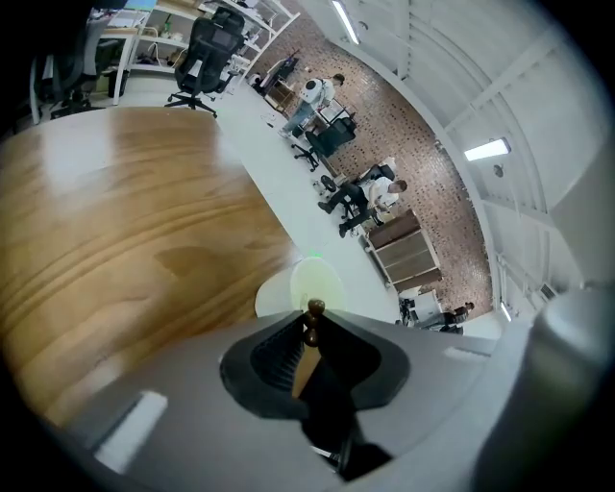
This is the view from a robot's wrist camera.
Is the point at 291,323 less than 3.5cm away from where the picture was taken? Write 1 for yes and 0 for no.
0
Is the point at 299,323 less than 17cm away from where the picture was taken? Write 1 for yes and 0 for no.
1
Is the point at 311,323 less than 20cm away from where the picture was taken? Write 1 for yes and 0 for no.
1
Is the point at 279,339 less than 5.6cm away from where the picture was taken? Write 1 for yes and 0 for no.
0
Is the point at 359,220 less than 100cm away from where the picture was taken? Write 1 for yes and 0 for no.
0
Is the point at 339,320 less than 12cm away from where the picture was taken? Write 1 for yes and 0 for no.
1
